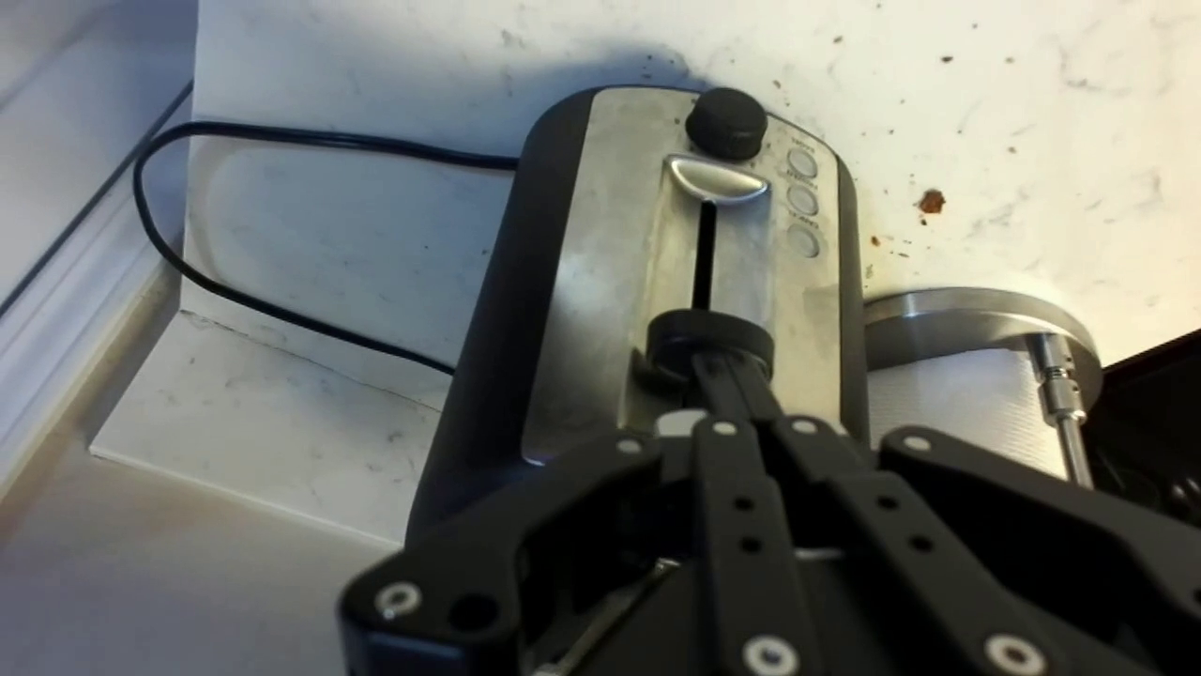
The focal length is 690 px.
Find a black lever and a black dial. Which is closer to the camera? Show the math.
Black lever: at (710, 340), depth ≈ 17.6 cm
Black dial: at (726, 123), depth ≈ 23.4 cm
Comparison: 17.6 < 23.4
Closer to the camera: black lever
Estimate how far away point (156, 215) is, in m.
0.428
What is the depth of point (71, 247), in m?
0.481
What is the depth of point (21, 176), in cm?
49.7
